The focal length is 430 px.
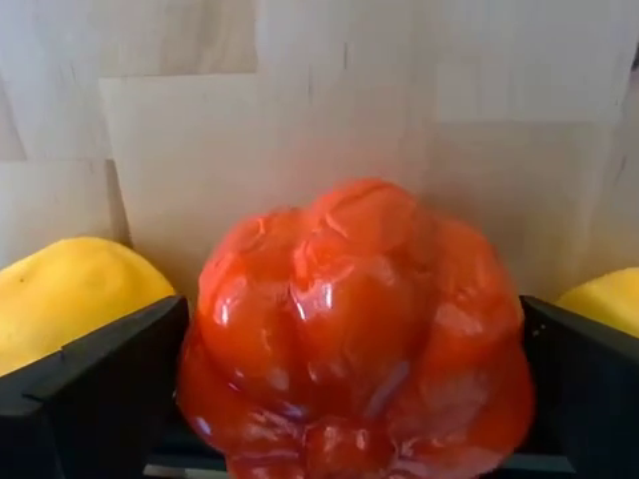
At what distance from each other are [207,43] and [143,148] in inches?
1.29

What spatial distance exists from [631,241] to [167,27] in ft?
0.42

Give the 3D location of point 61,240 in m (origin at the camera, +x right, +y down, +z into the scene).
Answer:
(-0.073, 0.000, 0.120)

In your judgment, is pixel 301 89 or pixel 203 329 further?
pixel 301 89

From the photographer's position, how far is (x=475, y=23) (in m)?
0.09

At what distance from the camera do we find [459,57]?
97mm

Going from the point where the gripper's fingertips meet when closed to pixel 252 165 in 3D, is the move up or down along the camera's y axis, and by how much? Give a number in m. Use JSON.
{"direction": "up", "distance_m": 0.039}

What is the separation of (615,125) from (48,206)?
0.15 m

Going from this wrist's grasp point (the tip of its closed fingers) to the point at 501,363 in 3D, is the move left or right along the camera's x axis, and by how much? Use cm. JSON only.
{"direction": "right", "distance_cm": 2.5}

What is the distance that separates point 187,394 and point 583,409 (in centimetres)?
7.8

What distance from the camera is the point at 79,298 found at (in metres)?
0.11

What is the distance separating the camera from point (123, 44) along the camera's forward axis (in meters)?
0.10

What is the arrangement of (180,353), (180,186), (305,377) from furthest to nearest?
(180,186) → (180,353) → (305,377)

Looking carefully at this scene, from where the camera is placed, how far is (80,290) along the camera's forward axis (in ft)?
0.35

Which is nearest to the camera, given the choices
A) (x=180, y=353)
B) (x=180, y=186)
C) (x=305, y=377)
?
(x=305, y=377)

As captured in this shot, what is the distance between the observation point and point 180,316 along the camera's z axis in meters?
0.10

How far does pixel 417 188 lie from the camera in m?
0.11

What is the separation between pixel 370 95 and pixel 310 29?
2.0 centimetres

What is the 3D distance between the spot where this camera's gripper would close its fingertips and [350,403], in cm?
3.5

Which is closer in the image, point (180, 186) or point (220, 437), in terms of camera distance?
point (220, 437)

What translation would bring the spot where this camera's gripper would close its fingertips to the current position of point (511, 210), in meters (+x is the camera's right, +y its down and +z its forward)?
(0.041, -0.027, 0.002)

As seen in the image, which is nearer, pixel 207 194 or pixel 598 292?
pixel 598 292

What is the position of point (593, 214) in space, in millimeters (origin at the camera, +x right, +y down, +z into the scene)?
(69, -6, 110)

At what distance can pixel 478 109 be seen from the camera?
102 mm

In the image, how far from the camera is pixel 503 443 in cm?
8.4

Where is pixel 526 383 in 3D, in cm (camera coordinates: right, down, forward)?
(4.2, 2.9, 8.8)
